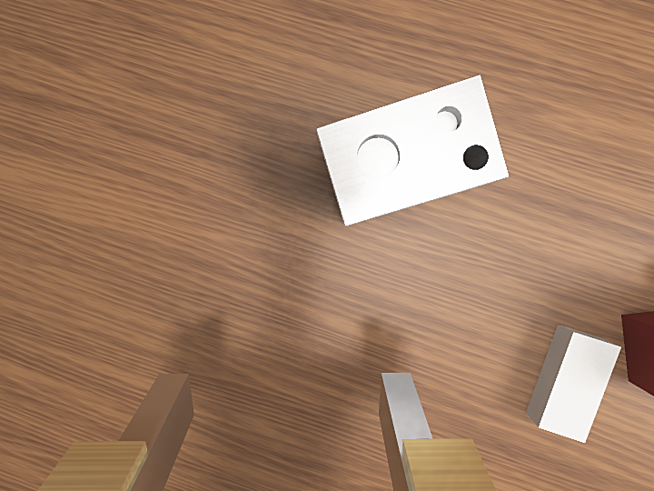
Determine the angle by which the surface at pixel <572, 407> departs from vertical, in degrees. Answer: 90
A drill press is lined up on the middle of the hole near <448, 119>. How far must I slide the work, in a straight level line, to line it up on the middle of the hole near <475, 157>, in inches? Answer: 0.8
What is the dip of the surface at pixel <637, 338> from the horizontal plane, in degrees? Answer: 90
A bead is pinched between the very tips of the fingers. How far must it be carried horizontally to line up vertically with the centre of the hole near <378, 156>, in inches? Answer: 4.2
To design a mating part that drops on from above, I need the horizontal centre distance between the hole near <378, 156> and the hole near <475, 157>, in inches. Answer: 1.7
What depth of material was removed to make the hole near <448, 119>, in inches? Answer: 0.3
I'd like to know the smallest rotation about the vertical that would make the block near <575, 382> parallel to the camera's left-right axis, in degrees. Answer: 73
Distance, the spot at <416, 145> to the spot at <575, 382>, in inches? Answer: 6.2
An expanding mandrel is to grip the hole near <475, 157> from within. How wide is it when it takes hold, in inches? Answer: 0.4
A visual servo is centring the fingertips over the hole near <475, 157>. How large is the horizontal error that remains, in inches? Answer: 5.0
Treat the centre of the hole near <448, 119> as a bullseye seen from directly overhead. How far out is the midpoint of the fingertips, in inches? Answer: 5.3
